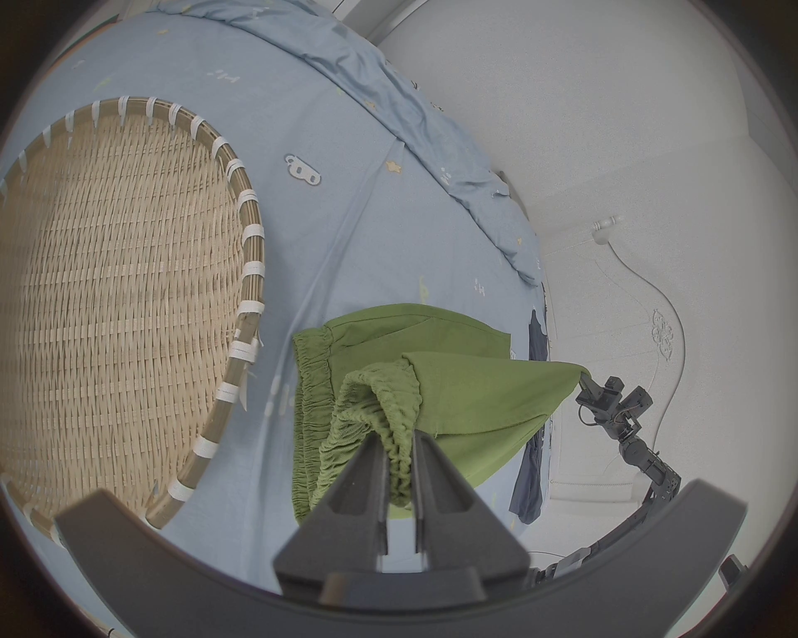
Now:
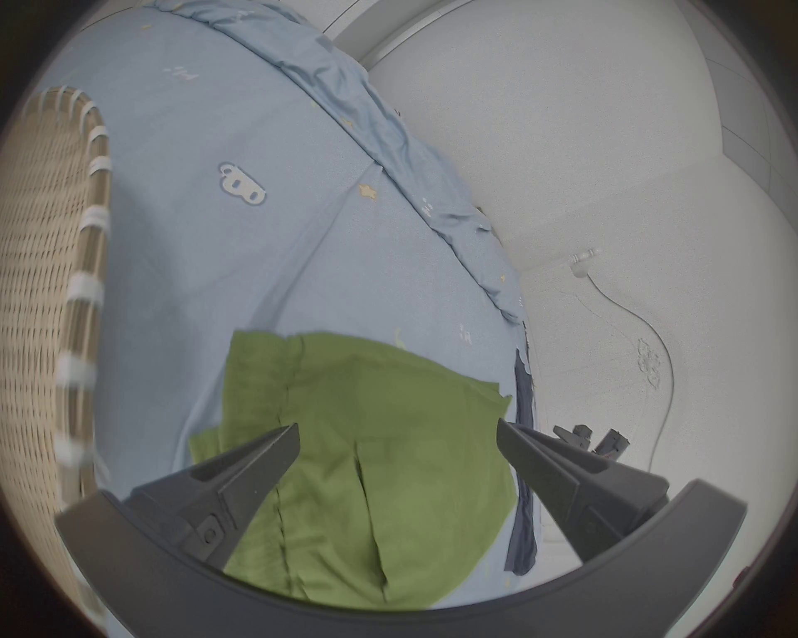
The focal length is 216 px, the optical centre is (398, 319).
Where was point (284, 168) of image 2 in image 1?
[329, 154]
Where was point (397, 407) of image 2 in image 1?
[422, 329]
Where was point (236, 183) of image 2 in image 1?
[298, 170]
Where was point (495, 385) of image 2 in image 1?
[507, 336]
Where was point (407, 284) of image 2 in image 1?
[429, 243]
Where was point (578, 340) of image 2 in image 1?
[595, 305]
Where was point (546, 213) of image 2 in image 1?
[569, 178]
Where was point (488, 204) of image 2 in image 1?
[509, 168]
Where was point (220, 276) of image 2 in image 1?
[302, 235]
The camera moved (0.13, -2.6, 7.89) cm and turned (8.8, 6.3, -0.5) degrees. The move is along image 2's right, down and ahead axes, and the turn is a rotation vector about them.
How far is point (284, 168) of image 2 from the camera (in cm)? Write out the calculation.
Same point in image 1: (329, 154)
Lens distortion: too large to triangulate
Depth by eye ≈ 18.4 cm
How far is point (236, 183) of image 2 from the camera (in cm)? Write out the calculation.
Same point in image 1: (298, 170)
Lens distortion: too large to triangulate
Depth by eye ≈ 13.9 cm
